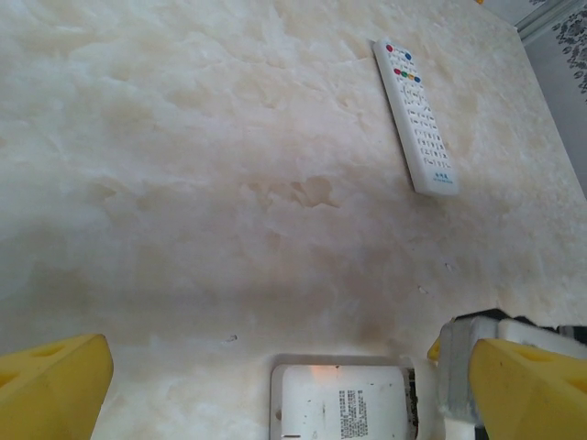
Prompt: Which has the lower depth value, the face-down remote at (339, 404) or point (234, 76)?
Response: the face-down remote at (339, 404)

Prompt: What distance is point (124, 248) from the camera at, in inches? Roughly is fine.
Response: 8 inches

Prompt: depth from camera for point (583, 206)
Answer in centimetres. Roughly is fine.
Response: 59 centimetres

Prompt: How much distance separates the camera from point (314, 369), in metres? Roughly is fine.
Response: 0.21 metres

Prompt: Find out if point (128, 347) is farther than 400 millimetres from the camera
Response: no

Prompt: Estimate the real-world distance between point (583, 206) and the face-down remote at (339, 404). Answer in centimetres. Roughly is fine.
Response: 61 centimetres

